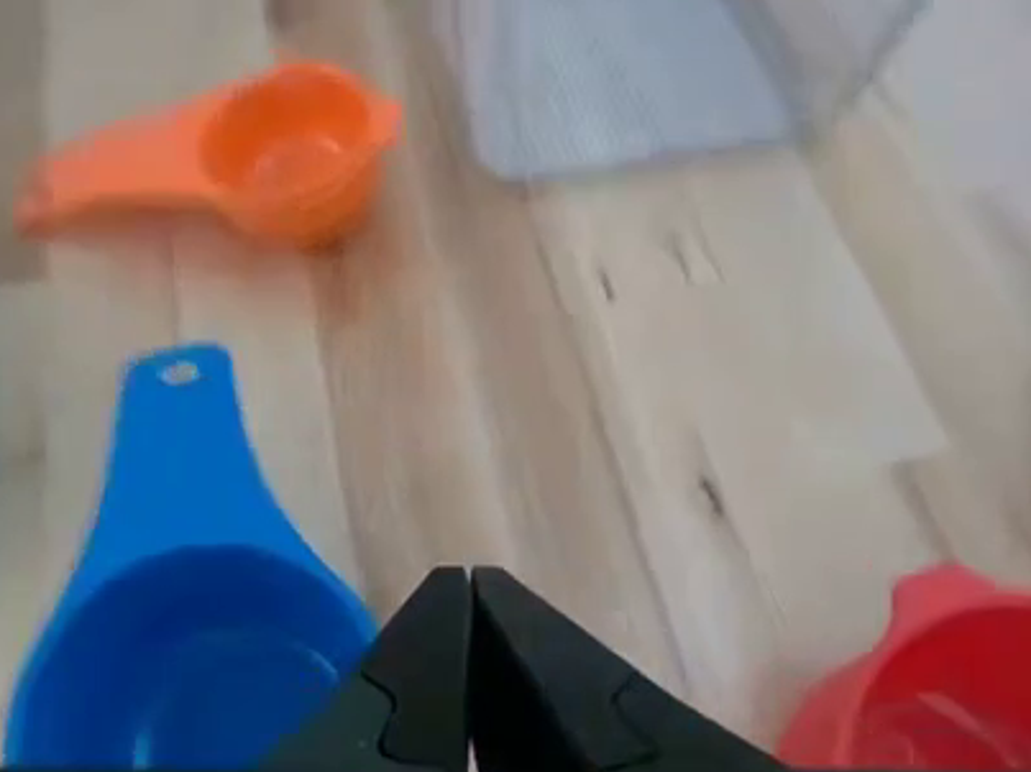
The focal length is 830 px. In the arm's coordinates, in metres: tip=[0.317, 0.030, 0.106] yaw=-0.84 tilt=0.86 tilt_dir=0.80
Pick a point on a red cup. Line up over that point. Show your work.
Red cup: at (1009, 683)
Spot straight below the gripper: (470, 754)
Gap right in the picture ≈ 0.122 m
Gap up in the picture ≈ 0.010 m
Picture right, in the arm's axes = (cos(yaw), sin(yaw)) = (cos(-0.84), sin(-0.84)) = (0.667, -0.745)
Picture up, in the arm's axes = (-sin(yaw), cos(yaw)) = (0.745, 0.667)
Move = gap right × picture right + gap up × picture up = 0.122 × (0.667, -0.745) + 0.010 × (0.745, 0.667) = (0.089, -0.084) m
Target = tip + move = (0.317, 0.030) + (0.089, -0.084) = (0.406, -0.054) m
Length of the move = √(0.089² + (-0.084)²) = 0.122 m
Lined up already (within 0.02 m)? 0.122 ≥ 0.02, so no
